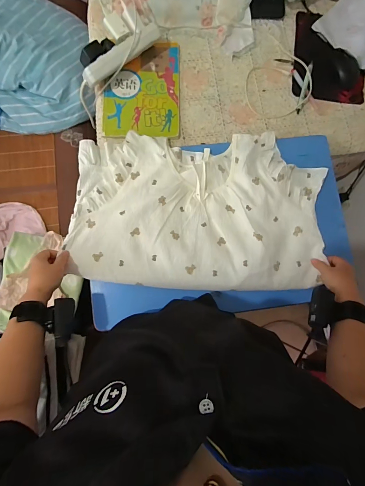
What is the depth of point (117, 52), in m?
0.59
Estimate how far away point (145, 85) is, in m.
0.65
